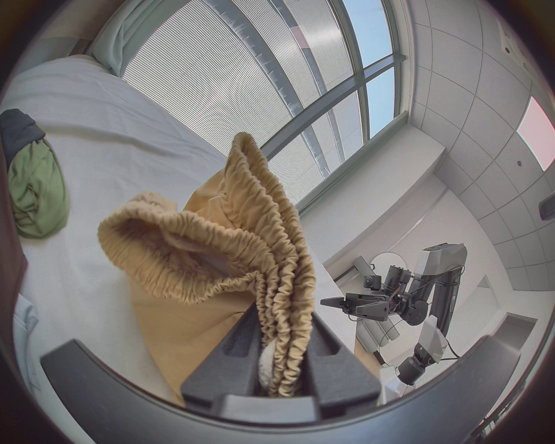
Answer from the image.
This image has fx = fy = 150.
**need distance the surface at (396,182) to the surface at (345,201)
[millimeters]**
Approx. 811 millimeters

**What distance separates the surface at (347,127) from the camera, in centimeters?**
Approx. 157.3 centimeters

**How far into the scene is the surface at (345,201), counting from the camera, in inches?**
Approx. 77.9 inches

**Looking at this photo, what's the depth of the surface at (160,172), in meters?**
Approx. 0.307 meters

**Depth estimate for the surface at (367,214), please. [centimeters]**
Approx. 182.9 centimeters

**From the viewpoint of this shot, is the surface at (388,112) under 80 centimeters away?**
No

